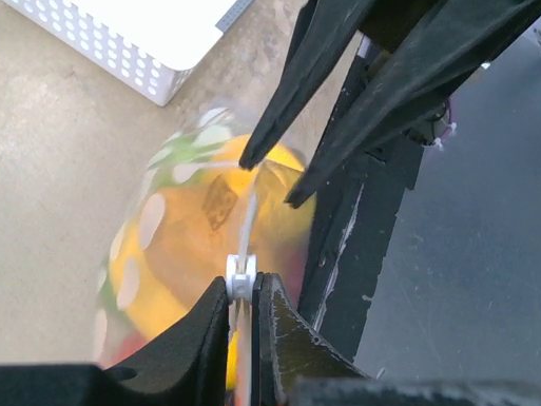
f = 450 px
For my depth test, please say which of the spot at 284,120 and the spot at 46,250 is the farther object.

the spot at 46,250

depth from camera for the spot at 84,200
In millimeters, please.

403 millimeters

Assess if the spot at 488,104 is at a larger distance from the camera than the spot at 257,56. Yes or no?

yes

